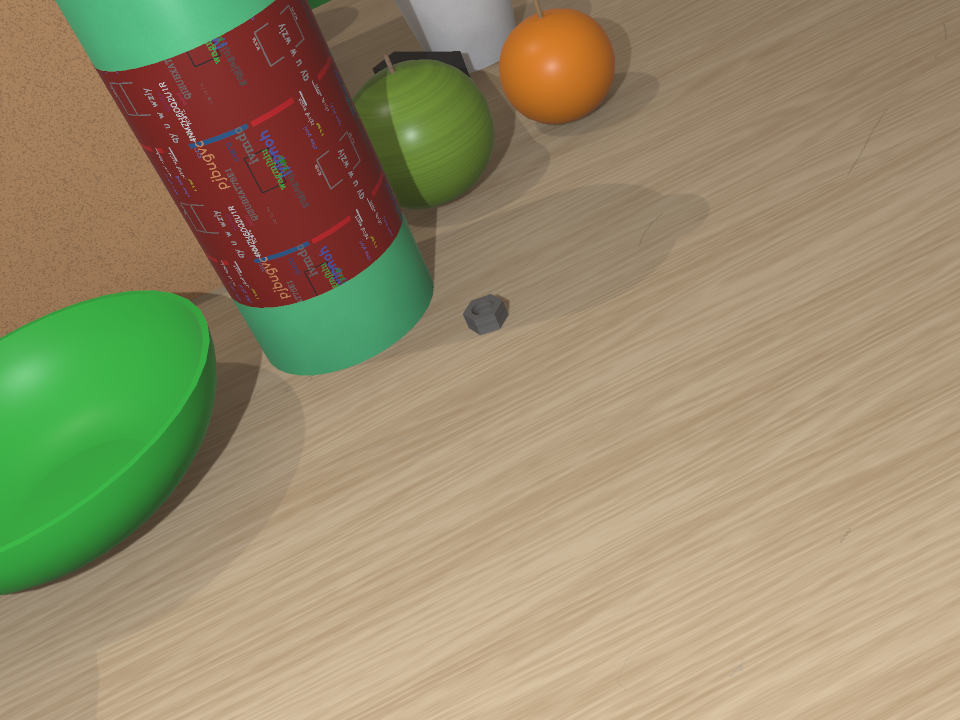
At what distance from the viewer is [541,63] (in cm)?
56.3

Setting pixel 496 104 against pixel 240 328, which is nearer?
pixel 240 328

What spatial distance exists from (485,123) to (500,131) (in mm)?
74

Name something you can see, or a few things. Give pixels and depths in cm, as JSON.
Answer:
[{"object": "nut", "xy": [485, 314], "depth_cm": 47.0}]

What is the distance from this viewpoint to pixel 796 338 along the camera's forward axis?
404 millimetres

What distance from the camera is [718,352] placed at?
1.355 ft

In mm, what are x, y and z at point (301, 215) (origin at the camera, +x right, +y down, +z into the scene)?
(-73, -59, 445)

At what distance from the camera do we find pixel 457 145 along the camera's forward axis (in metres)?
0.536

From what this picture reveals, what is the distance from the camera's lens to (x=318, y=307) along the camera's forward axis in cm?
47.0

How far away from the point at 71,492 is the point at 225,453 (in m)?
0.073

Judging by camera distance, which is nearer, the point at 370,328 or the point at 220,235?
the point at 220,235

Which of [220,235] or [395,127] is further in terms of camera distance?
[395,127]

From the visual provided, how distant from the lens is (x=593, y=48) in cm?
56.6

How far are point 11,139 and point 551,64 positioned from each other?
0.269m

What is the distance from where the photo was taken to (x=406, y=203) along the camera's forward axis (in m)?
0.557

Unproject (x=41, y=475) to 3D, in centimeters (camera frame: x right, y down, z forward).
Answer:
(-20.1, 5.3, 50.0)

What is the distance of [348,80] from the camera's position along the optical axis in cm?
76.7

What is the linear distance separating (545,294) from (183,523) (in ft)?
0.595
